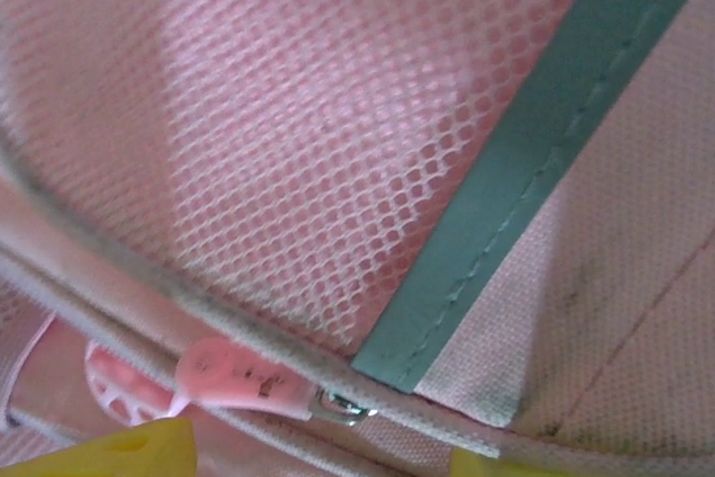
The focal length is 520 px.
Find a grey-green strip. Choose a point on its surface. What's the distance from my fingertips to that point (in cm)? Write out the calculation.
Where the fingertips would meet: pixel (324, 447), depth ≈ 9.4 cm
Grey-green strip: pixel (516, 191), depth ≈ 6.9 cm
Forward = object depth − fingertip depth = 6.9 − 9.4 = -2.5 cm
Right of the fingertips ≈ 2.5 cm
Down from the fingertips ≈ -4.3 cm
Straight-line distance = √(forward² + right² + down²) = √((-2.5)² + 2.5² + (-4.3)²) = 5.6 cm
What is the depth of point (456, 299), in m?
0.073
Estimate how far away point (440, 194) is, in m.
0.073
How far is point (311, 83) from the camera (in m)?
0.073
